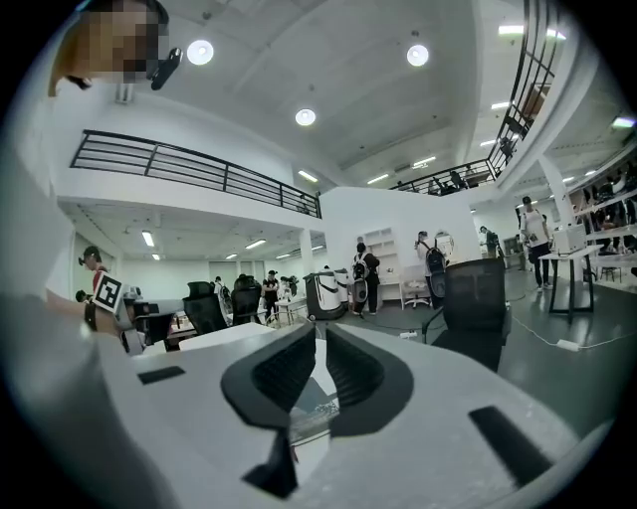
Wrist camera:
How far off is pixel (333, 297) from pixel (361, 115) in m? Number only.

5.99

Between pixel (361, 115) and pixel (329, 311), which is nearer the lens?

pixel (329, 311)

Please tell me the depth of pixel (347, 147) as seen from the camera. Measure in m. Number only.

5.69

